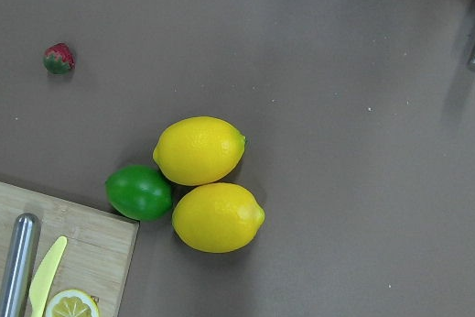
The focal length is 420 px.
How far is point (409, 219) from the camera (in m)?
0.416
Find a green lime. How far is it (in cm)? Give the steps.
Location: (138, 191)
Edge pixels: (106, 192), (170, 192)
Size in pixels = 170 − 106 = 64 px
Real size ≈ 6.4 cm
Distance from the camera = focal length × real size ÷ size in pixels = 420 × 6.4 ÷ 64 = 42.0 cm
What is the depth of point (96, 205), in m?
0.467
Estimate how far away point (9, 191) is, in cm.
46.8
